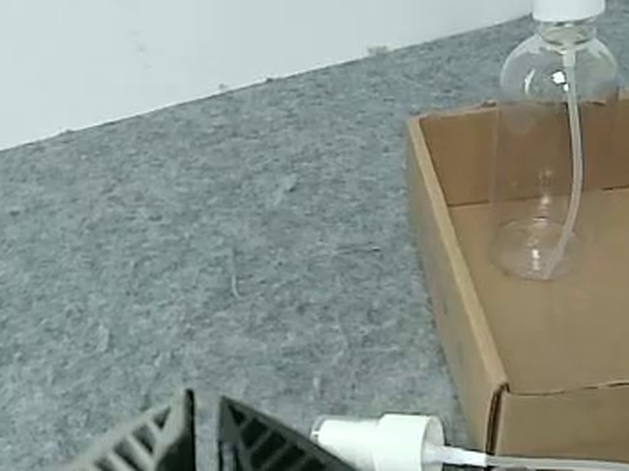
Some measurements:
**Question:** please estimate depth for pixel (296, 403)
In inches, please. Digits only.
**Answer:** 10.7

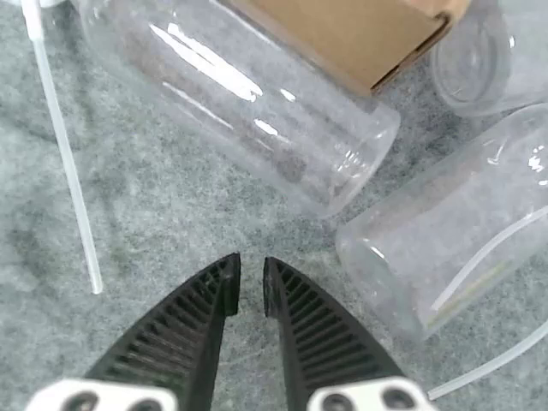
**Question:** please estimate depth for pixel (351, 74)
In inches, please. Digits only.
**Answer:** 5.7

